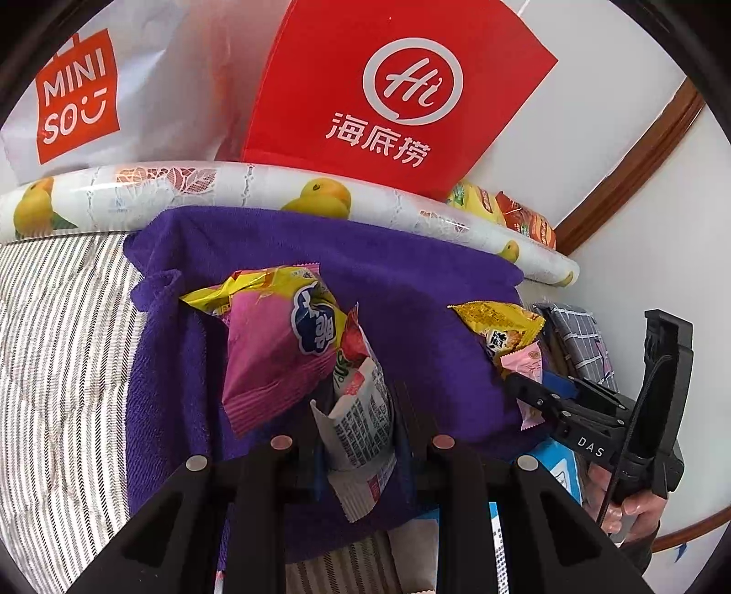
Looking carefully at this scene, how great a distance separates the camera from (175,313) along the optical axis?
119mm

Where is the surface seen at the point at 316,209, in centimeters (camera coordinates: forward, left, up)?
(19.5, 3.2, 7.9)

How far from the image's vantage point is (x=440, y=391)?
20.7 cm

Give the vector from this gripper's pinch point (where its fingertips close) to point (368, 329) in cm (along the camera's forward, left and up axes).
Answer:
(7.6, -0.6, 2.6)

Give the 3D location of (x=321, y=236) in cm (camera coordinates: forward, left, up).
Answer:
(20.5, 2.9, 6.0)

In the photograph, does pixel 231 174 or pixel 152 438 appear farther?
pixel 231 174

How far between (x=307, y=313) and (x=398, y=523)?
114 millimetres

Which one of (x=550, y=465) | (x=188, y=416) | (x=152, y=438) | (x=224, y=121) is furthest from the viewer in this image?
(x=224, y=121)

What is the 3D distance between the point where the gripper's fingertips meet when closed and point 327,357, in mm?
22

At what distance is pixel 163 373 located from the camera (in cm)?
10.3

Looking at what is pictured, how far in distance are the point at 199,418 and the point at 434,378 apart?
16.7 centimetres

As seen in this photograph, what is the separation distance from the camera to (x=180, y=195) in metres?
0.146

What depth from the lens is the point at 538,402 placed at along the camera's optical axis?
0.175 meters

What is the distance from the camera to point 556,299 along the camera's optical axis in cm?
45.2

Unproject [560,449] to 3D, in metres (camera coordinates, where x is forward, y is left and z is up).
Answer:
(0.156, -0.153, -0.101)

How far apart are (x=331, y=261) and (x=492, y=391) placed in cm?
18.0

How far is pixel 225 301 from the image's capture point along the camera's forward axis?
5.18 inches

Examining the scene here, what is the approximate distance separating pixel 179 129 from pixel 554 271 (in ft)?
1.741

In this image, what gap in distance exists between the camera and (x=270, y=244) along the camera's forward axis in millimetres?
187

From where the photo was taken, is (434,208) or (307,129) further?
(434,208)

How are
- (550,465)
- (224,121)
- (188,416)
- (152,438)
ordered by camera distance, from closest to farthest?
(152,438) → (188,416) → (550,465) → (224,121)

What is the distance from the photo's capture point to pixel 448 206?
255mm

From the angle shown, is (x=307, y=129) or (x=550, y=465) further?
(x=307, y=129)

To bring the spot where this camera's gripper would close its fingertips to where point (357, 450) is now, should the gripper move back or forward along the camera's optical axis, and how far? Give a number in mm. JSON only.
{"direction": "back", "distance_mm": 47}

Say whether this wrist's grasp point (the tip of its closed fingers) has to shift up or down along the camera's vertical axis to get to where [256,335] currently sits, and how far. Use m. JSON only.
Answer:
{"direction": "up", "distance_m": 0.028}

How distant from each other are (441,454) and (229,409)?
0.073m

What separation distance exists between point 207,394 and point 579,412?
0.760 ft
